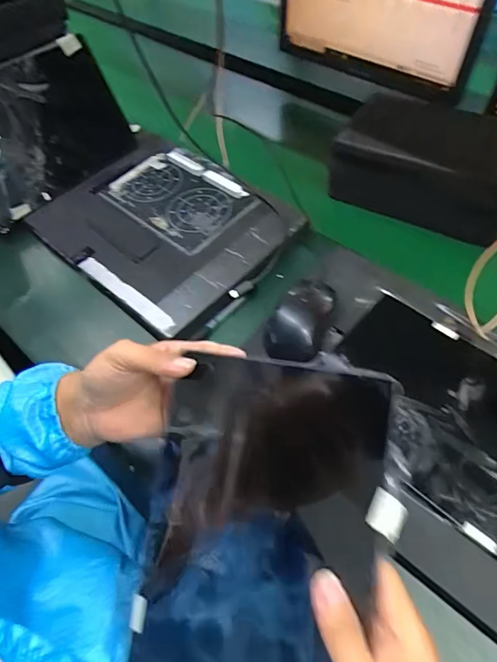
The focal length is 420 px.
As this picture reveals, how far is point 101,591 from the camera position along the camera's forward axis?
0.383 metres

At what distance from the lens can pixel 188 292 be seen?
51.9cm

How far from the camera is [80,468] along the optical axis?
1.928 feet

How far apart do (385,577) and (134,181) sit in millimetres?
582

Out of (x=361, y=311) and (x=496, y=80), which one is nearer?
(x=361, y=311)

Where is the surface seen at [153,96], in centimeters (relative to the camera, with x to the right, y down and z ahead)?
(-19.4, -47.8, 86.0)

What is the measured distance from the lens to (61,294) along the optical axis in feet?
1.938

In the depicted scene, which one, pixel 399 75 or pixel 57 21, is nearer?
pixel 57 21

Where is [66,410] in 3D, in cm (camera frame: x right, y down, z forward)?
(-15.2, 6.6, 35.3)

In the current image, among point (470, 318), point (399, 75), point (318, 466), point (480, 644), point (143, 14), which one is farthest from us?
point (143, 14)

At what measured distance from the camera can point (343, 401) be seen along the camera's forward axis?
55.8cm

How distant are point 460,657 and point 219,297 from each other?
0.407m

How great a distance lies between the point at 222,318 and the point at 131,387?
0.200 metres

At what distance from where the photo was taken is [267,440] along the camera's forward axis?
58.7 cm

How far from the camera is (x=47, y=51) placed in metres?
0.576

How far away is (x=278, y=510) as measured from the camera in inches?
21.55

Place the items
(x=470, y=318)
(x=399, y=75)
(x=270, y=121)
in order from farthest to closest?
(x=270, y=121) → (x=399, y=75) → (x=470, y=318)

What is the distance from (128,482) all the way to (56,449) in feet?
0.823

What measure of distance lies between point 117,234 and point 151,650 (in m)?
0.459

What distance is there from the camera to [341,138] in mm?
565

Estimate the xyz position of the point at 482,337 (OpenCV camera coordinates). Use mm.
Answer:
(250, 7, 452)

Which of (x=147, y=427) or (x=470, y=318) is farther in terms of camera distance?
(x=470, y=318)

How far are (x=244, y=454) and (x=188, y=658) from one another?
29.2cm
